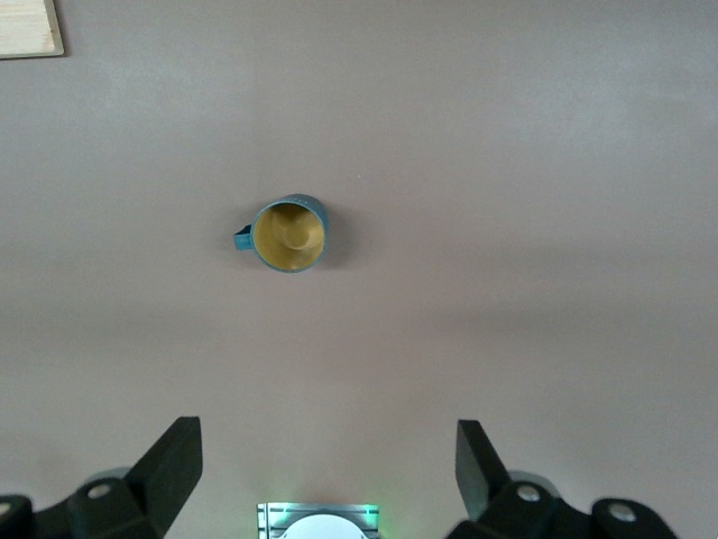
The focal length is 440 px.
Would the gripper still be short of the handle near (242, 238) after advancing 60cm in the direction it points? no
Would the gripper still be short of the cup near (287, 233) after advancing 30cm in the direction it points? yes
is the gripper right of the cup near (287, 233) yes
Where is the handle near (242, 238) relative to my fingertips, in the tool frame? Move 12.2cm to the left, 5.8cm up and 34.4cm forward.
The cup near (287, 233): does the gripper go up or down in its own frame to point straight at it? For pointing at the cup near (287, 233), the required vertical shift in the tool frame is up.
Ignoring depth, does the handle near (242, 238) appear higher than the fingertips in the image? Yes.
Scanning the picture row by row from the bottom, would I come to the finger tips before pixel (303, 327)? Yes.
